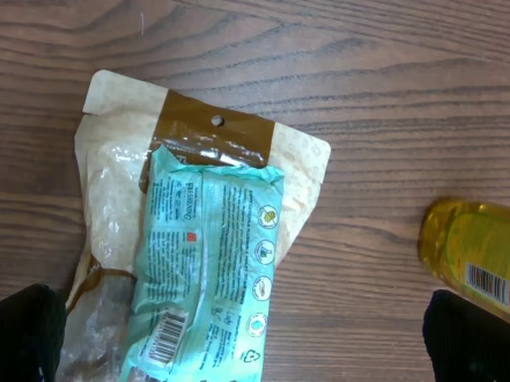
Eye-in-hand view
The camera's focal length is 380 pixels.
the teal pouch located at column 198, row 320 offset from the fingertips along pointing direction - 7 cm
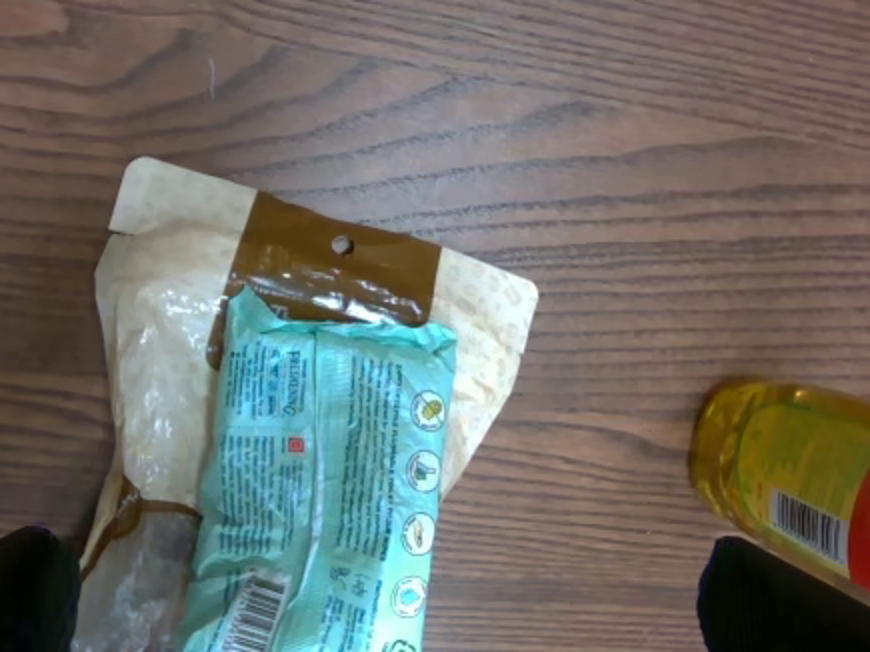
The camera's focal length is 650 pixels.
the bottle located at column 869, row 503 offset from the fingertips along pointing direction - 9 cm
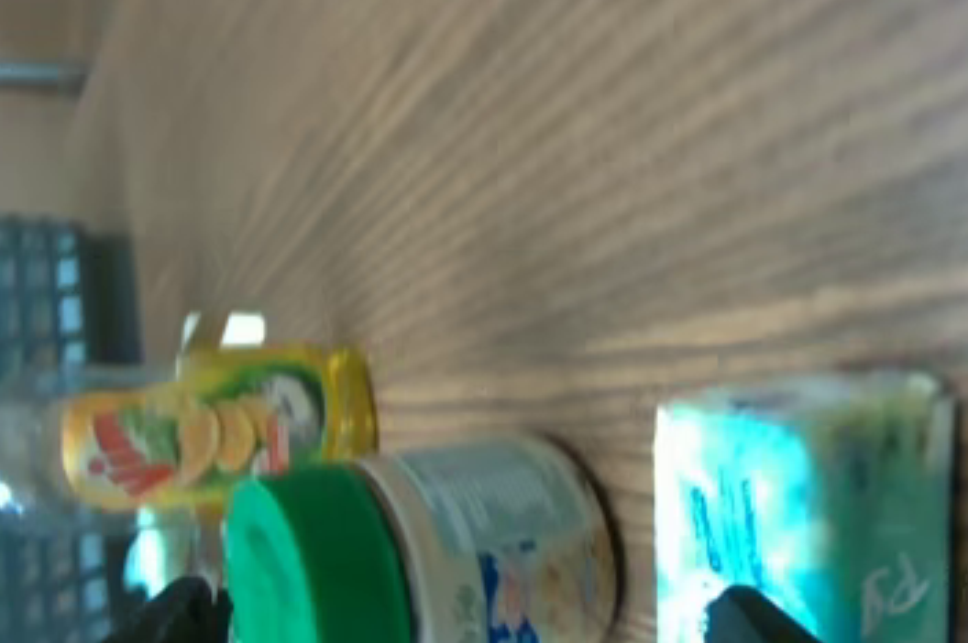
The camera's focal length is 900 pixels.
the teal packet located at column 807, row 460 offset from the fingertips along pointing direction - 4 cm
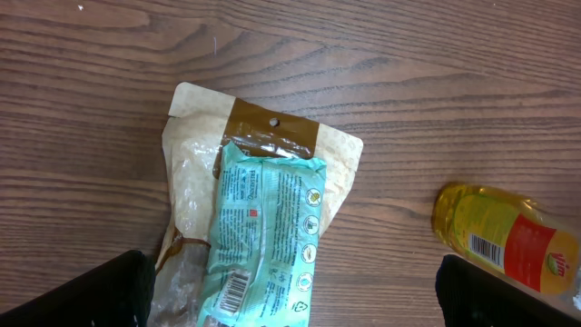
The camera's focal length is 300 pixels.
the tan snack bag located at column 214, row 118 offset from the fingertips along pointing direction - 14 cm
